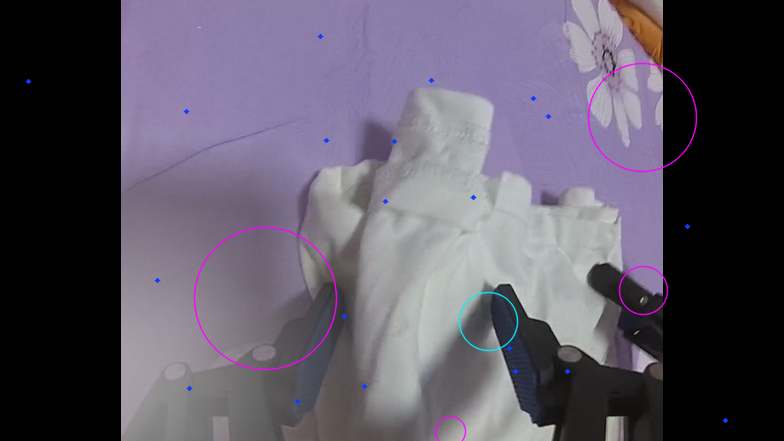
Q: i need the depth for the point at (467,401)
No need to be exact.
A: 106 millimetres
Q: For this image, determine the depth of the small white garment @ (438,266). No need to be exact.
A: 105 millimetres
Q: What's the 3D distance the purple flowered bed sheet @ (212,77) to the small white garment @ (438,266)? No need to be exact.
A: 118 millimetres
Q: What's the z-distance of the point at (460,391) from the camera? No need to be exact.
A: 107 millimetres
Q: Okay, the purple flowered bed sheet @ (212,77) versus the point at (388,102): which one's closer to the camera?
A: the purple flowered bed sheet @ (212,77)
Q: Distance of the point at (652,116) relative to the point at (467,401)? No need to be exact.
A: 628 millimetres
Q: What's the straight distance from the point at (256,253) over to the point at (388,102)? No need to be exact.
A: 95 millimetres
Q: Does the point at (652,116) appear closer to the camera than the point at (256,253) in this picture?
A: no
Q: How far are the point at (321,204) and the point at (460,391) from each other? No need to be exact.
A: 87 millimetres
